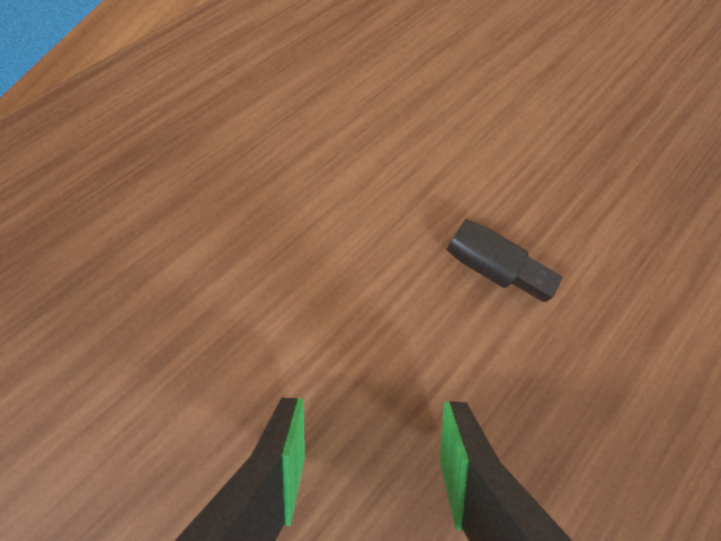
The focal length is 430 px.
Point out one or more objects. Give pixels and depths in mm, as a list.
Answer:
- plug (503, 260): 125 mm

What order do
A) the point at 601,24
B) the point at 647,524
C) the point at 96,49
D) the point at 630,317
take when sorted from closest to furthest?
the point at 647,524, the point at 630,317, the point at 96,49, the point at 601,24

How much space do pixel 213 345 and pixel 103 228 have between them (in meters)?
0.05

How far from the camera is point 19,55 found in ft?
3.46

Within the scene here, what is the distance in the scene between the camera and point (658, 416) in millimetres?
123

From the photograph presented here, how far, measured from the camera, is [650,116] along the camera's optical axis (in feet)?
0.55

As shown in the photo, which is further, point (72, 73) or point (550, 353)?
point (72, 73)

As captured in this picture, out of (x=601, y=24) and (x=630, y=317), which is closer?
(x=630, y=317)

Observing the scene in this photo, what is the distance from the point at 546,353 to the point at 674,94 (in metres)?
0.13

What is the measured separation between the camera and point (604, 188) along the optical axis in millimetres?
151

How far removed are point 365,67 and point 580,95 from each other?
0.09 m

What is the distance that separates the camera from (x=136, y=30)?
159 mm

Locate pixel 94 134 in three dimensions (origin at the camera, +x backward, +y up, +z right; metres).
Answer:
(-0.140, 0.045, -0.087)

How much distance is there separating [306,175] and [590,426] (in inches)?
4.49

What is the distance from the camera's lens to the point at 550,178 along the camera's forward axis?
0.15 metres

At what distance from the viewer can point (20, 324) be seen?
4.56 inches

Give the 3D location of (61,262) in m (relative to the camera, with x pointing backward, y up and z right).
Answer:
(-0.123, 0.002, -0.086)

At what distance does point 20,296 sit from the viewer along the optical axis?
11.8 centimetres
